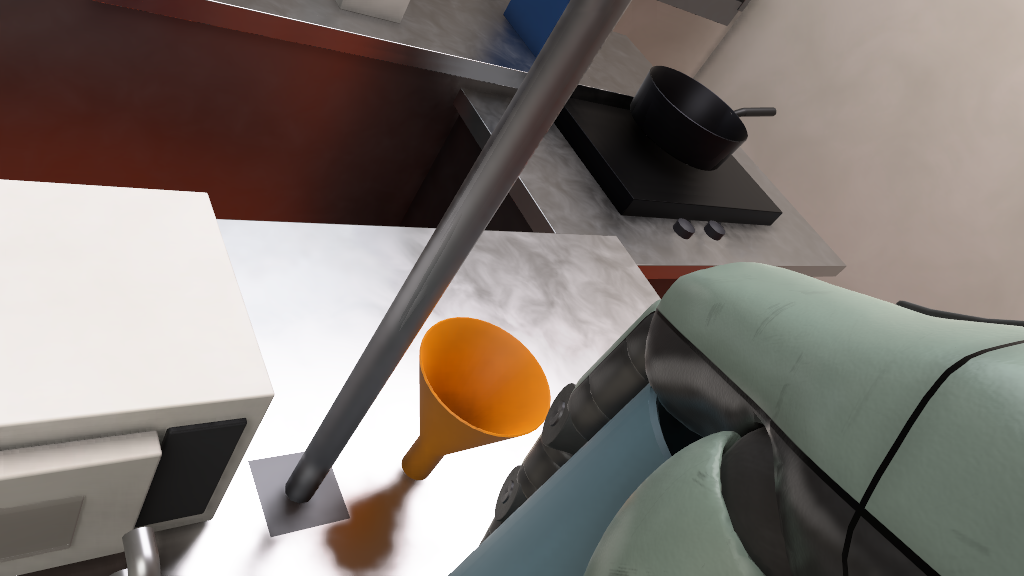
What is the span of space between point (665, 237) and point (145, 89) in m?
0.959

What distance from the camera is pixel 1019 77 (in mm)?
2394

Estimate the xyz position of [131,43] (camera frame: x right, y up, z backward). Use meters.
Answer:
(-0.572, 0.367, -1.112)

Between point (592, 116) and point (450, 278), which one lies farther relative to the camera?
point (592, 116)

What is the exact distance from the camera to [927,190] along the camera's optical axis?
2611 mm

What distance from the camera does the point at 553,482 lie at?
13.9 centimetres

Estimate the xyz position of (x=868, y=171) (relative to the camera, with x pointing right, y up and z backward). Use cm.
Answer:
(133.3, 43.6, -276.7)

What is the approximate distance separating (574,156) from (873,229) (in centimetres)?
174.0

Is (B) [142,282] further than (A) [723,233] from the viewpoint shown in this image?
No

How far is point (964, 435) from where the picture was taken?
2.44 inches

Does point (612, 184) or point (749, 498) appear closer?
point (749, 498)

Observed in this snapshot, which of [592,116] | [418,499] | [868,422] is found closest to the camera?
[868,422]

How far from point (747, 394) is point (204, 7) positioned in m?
1.185

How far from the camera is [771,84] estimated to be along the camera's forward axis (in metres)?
3.063

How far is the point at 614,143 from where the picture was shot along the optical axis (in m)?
1.546

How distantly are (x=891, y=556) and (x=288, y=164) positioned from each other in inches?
57.80

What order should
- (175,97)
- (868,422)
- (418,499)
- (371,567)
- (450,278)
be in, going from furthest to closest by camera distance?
(175,97), (418,499), (371,567), (450,278), (868,422)

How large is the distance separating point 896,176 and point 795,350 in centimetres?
296.7

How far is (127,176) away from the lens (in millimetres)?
1289

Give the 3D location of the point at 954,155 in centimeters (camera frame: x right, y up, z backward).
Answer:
(152.1, 45.5, -254.4)

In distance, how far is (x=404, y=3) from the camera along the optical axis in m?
1.316

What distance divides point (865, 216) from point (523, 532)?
297.1cm

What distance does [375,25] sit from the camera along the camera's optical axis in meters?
1.293
